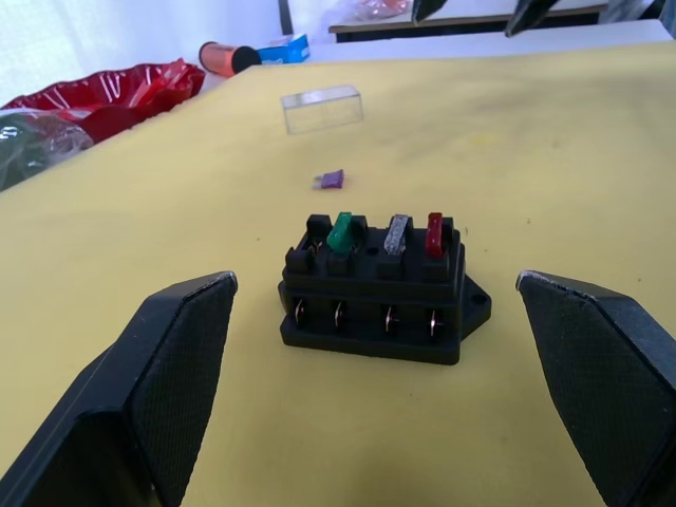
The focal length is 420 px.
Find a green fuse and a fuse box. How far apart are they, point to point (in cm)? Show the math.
Green fuse: pixel (341, 232), depth ≈ 14.9 cm
Fuse box: pixel (375, 304), depth ≈ 14.6 cm
Offset across the image ≈ 2.8 cm
Depth offset = 14.9 - 14.6 = 0.3 cm
Total distance = √(offset across the image² + depth offset²) = √(2.8² + 0.3²) = 2.8 cm
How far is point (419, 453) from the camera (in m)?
0.11
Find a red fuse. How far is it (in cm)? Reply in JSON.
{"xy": [434, 235], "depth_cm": 13.9}
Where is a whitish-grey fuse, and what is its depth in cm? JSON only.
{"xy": [397, 235], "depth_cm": 14.5}
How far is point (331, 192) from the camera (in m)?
0.25
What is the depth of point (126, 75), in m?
0.58
